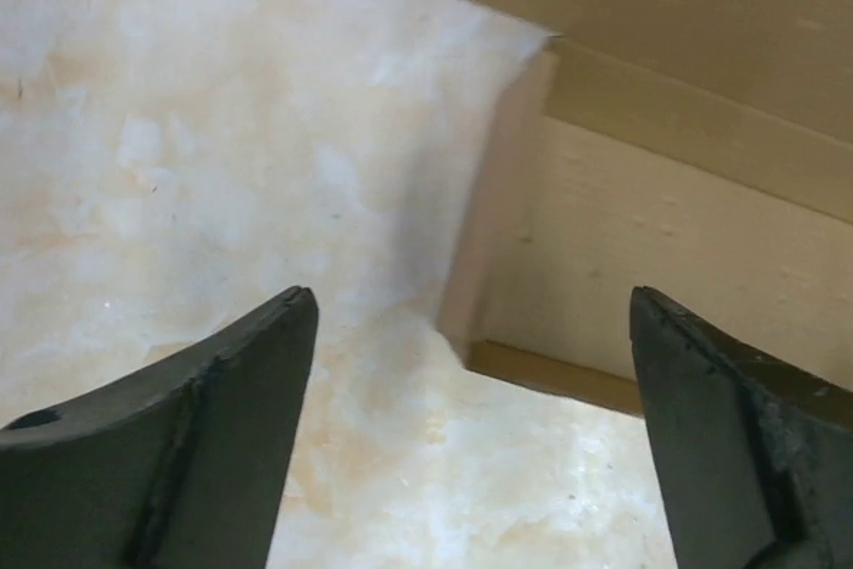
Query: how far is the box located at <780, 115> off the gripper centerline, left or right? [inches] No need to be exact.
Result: Right by 4 in.
